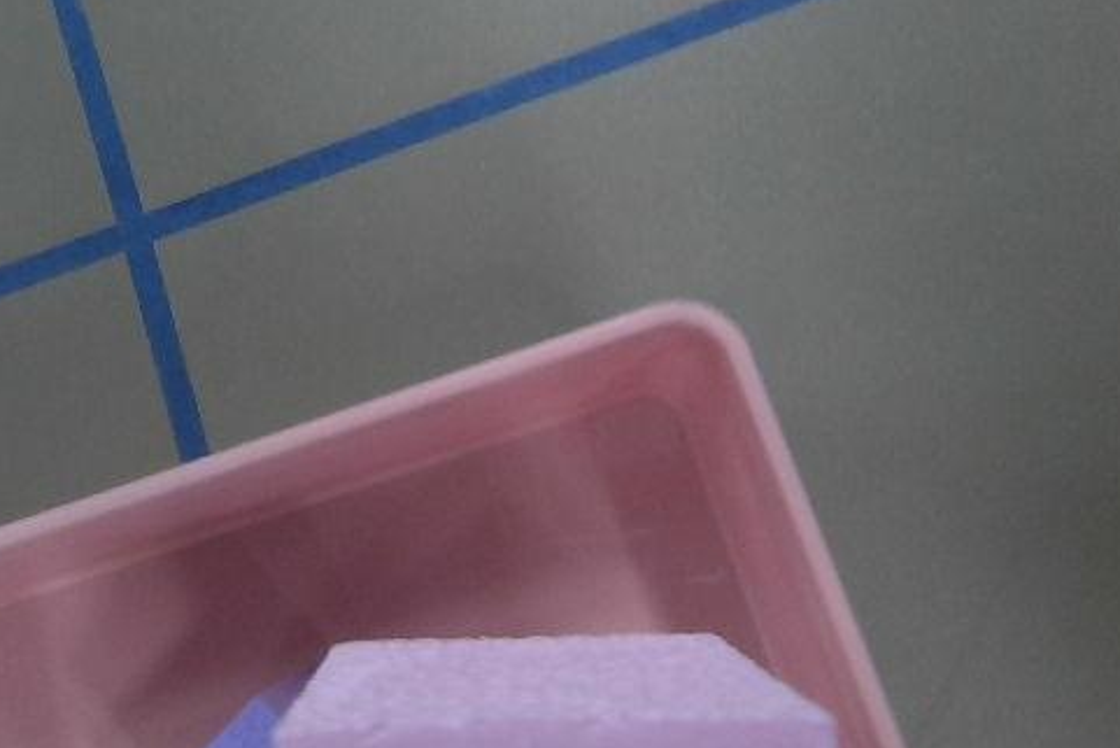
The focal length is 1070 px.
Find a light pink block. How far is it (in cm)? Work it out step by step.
Pixel: (548, 739)
Edge pixels: (278, 739), (834, 739)
Size in pixels = 834 - 278 = 556 px
Real size ≈ 6.0 cm
Distance from the camera = focal length · real size / size in pixels = 1070 · 6.0 / 556 = 11.5 cm
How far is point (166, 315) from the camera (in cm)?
35.8
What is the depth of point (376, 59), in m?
0.359
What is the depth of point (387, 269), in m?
0.348
